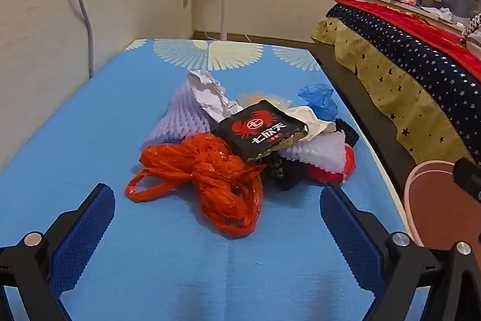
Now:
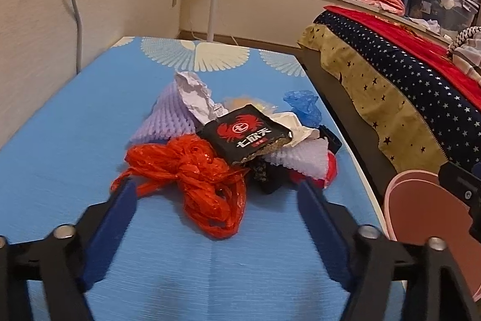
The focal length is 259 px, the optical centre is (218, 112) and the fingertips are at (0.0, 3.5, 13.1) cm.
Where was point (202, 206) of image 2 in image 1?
[217, 205]
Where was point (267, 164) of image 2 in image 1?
[283, 160]
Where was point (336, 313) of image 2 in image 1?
[354, 311]
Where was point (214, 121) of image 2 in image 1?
[229, 118]
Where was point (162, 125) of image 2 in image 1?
[177, 124]
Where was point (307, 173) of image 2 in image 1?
[324, 167]
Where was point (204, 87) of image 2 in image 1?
[217, 84]
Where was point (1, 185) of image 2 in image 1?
[17, 190]
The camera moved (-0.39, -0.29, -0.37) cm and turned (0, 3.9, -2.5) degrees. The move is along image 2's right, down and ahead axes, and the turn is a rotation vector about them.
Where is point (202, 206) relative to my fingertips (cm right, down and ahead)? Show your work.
In image 1: (217, 205)
Lens distortion: small
With the camera's turn undone = (217, 205) rotated by (0, -3.9, 2.5) degrees = (195, 205)
Parallax in x = 195 - 202 = -7 px, too small to triangulate
Depth ≈ 21.7 cm
Right of the camera ≈ -1.5 cm
Down from the camera ≈ 8.2 cm
From the fingertips = (right, down, depth) - fingertips = (-1.5, 8.2, 21.7) - (0.0, 3.5, 13.1) = (-1.5, 4.7, 8.6) cm
Between the fingers? no
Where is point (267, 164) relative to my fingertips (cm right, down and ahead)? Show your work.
In image 1: (283, 160)
Lens distortion: small
With the camera's turn undone = (283, 160) rotated by (0, -3.9, 2.5) degrees = (262, 162)
Parallax in x = 262 - 267 = -5 px, too small to triangulate
Depth ≈ 26.0 cm
Right of the camera = (x - centre x) * depth / focal length = (267 - 218) * 26.0 / 259 = 4.9 cm
Down from the camera = (y - centre y) * depth / focal length = (164 - 112) * 26.0 / 259 = 5.2 cm
From the fingertips = (right, down, depth) - fingertips = (4.9, 5.2, 26.0) - (0.0, 3.5, 13.1) = (4.9, 1.7, 12.9) cm
Between the fingers? no
